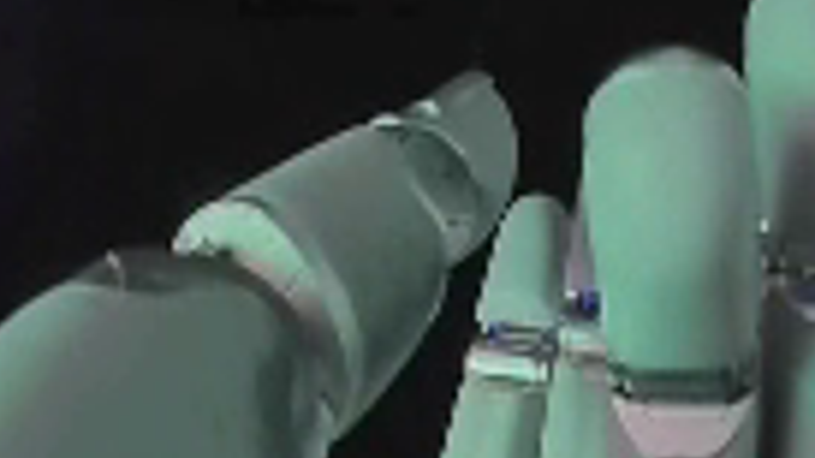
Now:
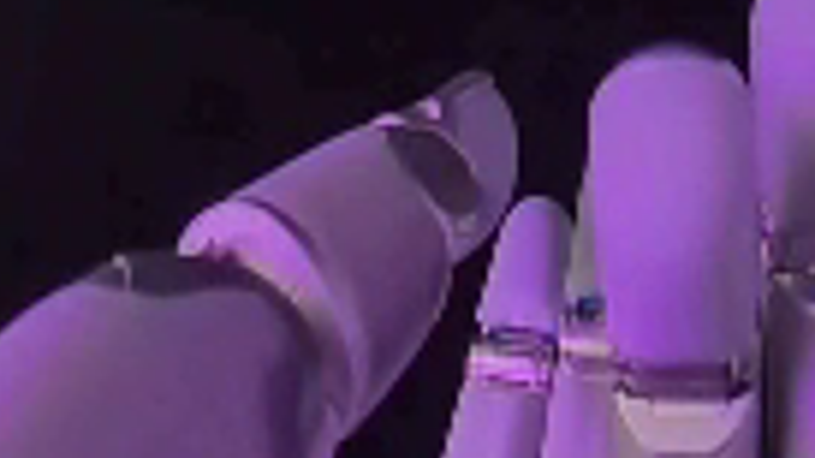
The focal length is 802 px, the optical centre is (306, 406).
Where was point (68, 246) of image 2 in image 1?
[65, 255]
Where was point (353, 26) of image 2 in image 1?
[344, 23]
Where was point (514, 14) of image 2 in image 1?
[506, 6]
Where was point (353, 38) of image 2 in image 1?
[344, 35]
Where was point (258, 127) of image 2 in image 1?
[255, 130]
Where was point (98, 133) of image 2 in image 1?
[95, 149]
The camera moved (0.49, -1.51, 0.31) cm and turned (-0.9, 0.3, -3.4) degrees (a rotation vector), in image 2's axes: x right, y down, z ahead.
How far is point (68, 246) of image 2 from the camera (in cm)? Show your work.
In image 1: (65, 255)
Lens distortion: too large to triangulate
Depth by eye ≈ 77.4 cm
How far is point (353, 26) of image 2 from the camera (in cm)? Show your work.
In image 1: (344, 23)
Lens distortion: too large to triangulate
Depth by eye ≈ 72.2 cm
